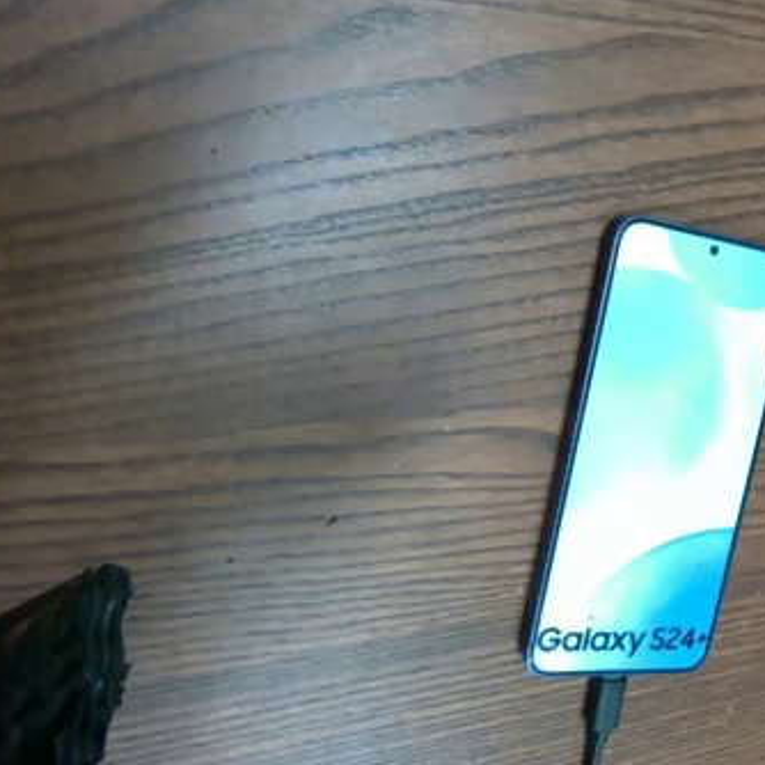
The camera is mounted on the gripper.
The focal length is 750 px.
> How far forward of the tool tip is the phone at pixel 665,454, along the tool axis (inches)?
5.6
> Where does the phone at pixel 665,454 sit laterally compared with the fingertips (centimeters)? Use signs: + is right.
+6.1
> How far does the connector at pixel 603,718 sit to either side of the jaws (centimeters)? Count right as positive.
+4.3
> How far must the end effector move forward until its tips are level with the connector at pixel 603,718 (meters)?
0.114
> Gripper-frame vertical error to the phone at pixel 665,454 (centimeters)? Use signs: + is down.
+7.0
